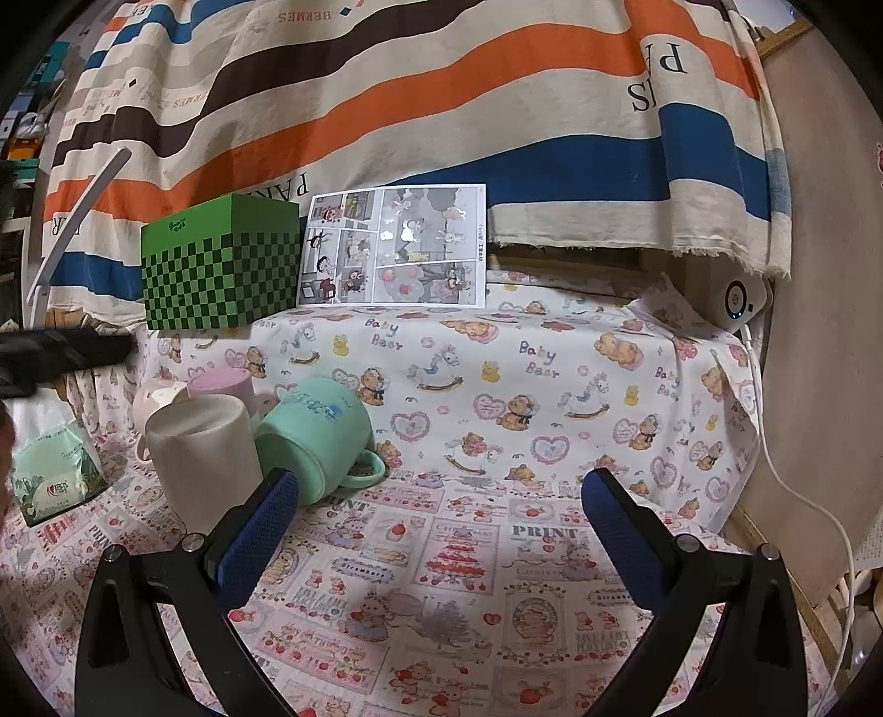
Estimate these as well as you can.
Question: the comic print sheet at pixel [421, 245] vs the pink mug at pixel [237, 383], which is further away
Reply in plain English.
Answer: Given the comic print sheet at pixel [421, 245] and the pink mug at pixel [237, 383], the farther one from the lens is the comic print sheet.

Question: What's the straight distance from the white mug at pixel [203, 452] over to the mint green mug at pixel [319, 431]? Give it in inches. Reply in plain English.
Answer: The white mug at pixel [203, 452] and the mint green mug at pixel [319, 431] are 4.1 inches apart.

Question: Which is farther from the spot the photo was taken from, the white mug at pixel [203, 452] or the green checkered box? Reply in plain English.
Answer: In terms of distance to the camera, between the white mug at pixel [203, 452] and the green checkered box the larger belongs to the green checkered box.

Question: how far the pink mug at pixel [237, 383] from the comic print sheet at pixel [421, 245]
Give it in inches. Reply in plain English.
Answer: The vector from the pink mug at pixel [237, 383] to the comic print sheet at pixel [421, 245] has a length of 9.7 inches.

